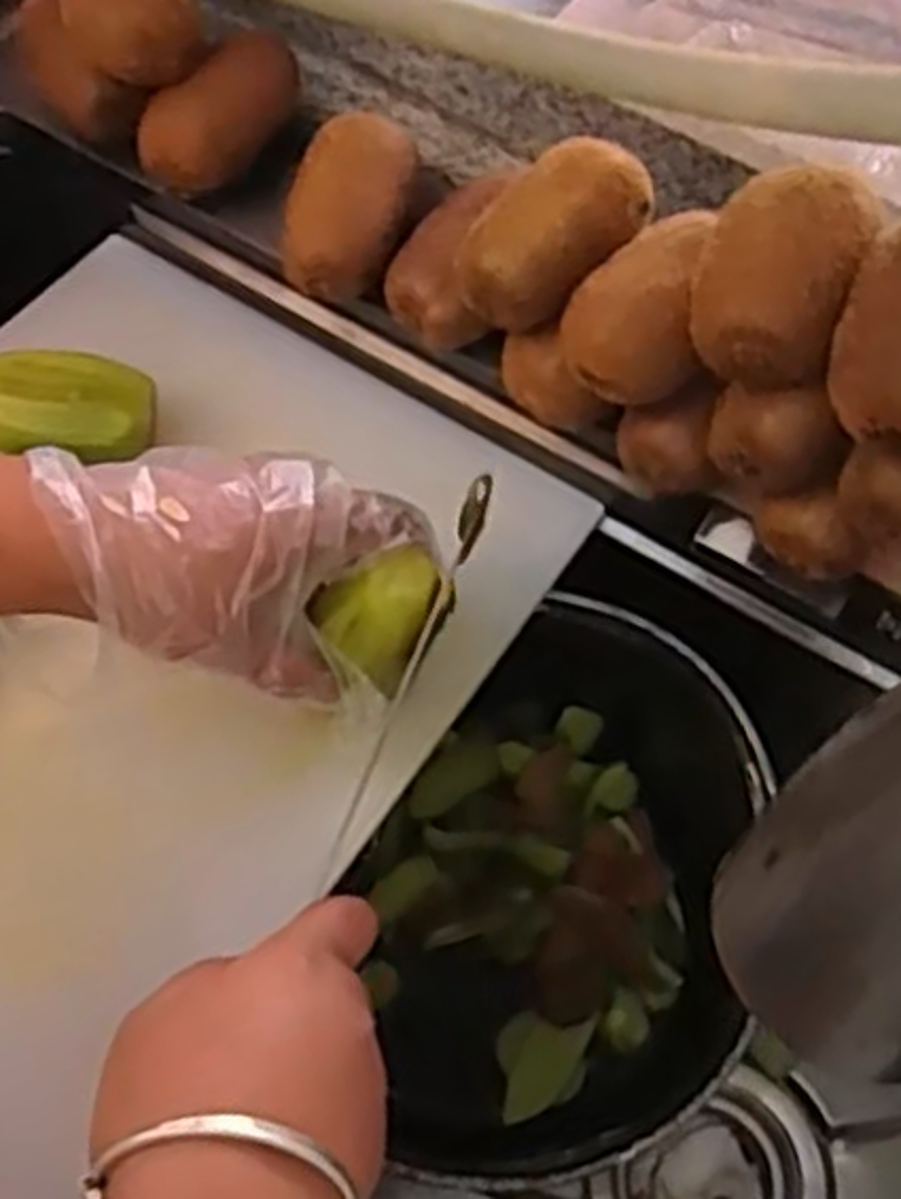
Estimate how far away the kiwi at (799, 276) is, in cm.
43.8
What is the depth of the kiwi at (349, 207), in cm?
54.4
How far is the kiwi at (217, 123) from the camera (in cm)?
56.6
